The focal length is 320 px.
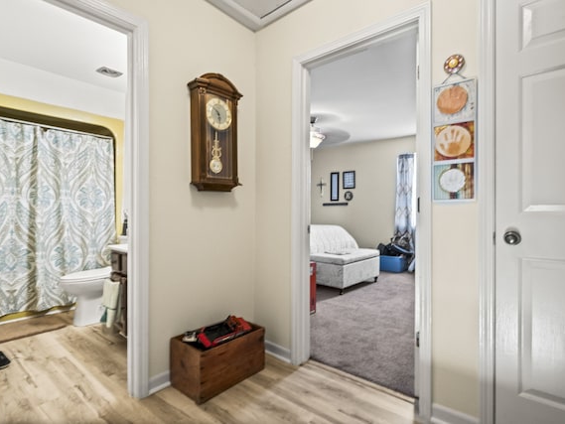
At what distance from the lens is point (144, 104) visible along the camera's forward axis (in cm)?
185

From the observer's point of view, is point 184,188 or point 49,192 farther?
point 49,192

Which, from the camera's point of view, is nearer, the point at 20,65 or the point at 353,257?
the point at 20,65

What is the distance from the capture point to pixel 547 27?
1.34 meters

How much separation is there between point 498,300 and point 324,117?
3962 millimetres

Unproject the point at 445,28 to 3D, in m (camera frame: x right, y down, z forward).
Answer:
(0.83, -0.94, 1.58)

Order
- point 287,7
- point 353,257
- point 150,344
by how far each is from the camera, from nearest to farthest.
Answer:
1. point 150,344
2. point 287,7
3. point 353,257

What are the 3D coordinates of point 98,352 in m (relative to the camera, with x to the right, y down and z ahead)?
(-1.40, 1.07, 2.45)

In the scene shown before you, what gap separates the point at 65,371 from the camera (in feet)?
7.04

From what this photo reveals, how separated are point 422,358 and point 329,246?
315 centimetres

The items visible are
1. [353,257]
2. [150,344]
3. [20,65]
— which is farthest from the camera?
[353,257]

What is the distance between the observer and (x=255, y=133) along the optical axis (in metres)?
2.51

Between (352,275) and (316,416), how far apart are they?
9.29 feet

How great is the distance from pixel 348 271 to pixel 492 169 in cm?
301

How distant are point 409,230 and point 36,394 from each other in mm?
5669

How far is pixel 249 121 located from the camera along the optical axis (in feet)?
8.13

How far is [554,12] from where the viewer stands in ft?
4.35

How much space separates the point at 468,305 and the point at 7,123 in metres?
4.06

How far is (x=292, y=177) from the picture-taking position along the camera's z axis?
2.26 meters

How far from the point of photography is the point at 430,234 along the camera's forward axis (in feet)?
5.34

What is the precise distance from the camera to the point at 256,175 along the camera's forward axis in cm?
251

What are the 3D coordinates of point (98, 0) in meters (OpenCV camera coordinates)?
(-0.96, -1.11, 1.68)

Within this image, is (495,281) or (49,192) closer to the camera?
(495,281)
